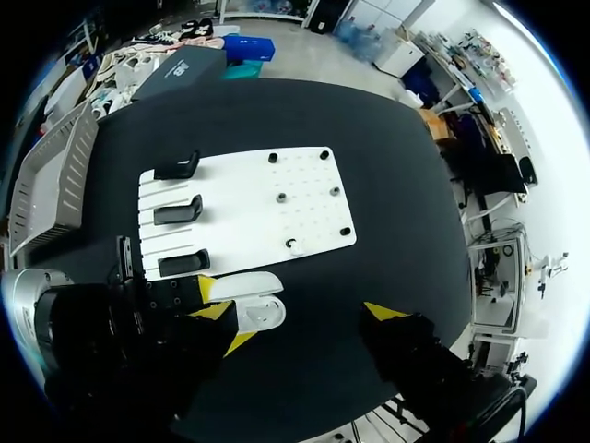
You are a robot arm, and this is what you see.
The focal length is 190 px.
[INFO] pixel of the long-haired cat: long-haired cat not found
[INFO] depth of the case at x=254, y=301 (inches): 5
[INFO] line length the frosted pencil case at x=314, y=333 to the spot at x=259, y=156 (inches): not in frame
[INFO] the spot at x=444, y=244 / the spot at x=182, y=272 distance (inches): 20
